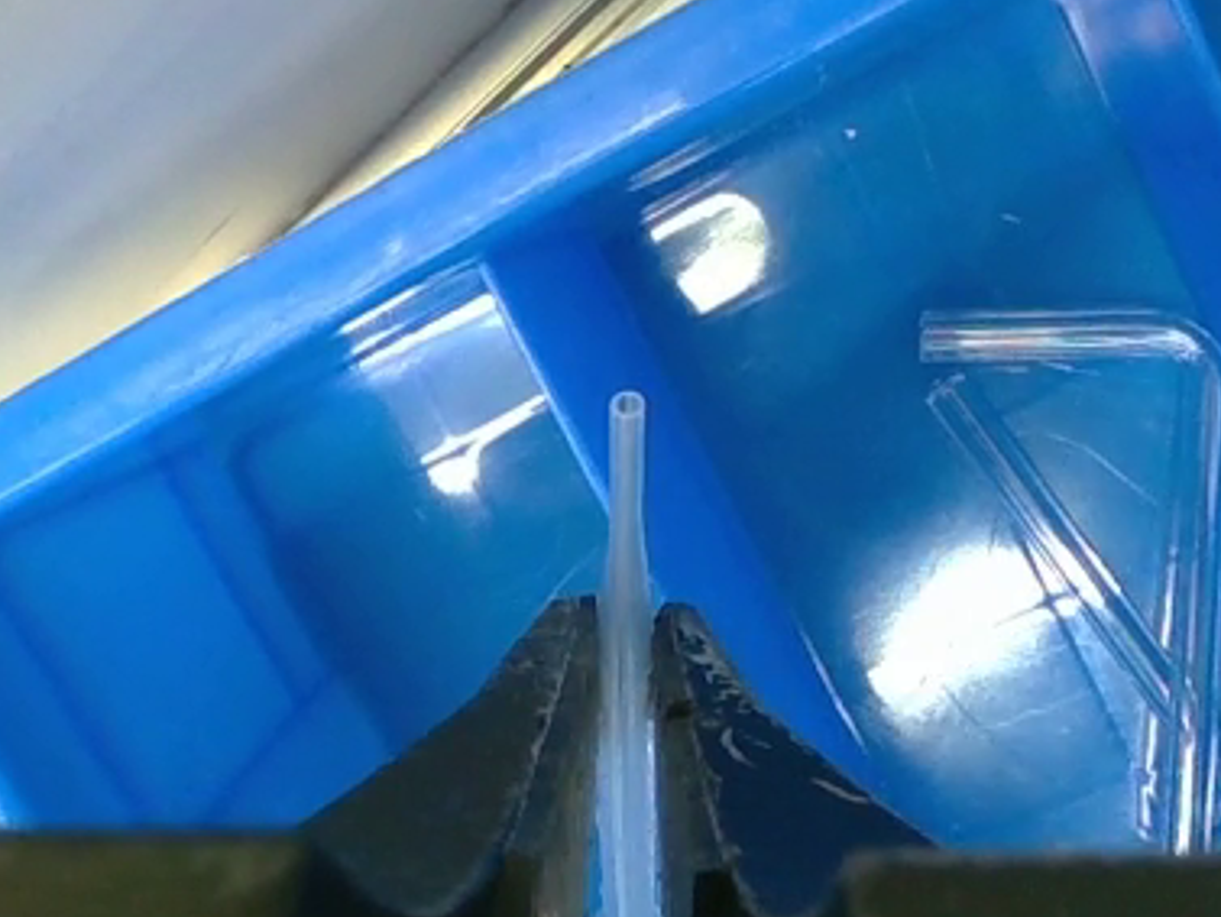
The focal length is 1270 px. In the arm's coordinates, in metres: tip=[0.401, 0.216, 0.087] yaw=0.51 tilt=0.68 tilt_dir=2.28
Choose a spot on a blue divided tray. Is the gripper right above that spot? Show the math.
Blue divided tray: at (574, 163)
Spot straight below the gripper: (623, 629)
Error right in the image ≈ -0.003 m
Error up in the image ≈ 0.053 m
Image right, in the arm's axes = (cos(yaw), sin(yaw)) = (cos(0.51), sin(0.51)) = (0.873, 0.488)
Image up, in the arm's axes = (-sin(yaw), cos(yaw)) = (-0.488, 0.873)
Move = error right * image right + error up * image up = -0.003 * (0.873, 0.488) + 0.053 * (-0.488, 0.873) = (-0.028, 0.045) m
Target = tip + move = (0.401, 0.216) + (-0.028, 0.045) = (0.373, 0.261) m
Distance to move = sqrt((-0.028)^2 + 0.045^2) = 0.053 m
Lined up (within 0.02 m)? 0.053 >= 0.02, so no
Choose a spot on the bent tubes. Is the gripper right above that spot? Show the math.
Bent tubes: at (1199, 552)
Spot straight below the gripper: (623, 629)
Error right in the image ≈ 0.083 m
Error up in the image ≈ -0.004 m
Image right, in the arm's axes = (cos(yaw), sin(yaw)) = (cos(0.51), sin(0.51)) = (0.873, 0.488)
Image up, in the arm's axes = (-sin(yaw), cos(yaw)) = (-0.488, 0.873)
Move = error right * image right + error up * image up = 0.083 * (0.873, 0.488) + (-0.004) * (-0.488, 0.873) = (0.074, 0.037) m
Target = tip + move = (0.401, 0.216) + (0.074, 0.037) = (0.475, 0.253) m
Distance to move = sqrt(0.074^2 + 0.037^2) = 0.083 m
Lined up (within 0.02 m)? 0.083 >= 0.02, so no
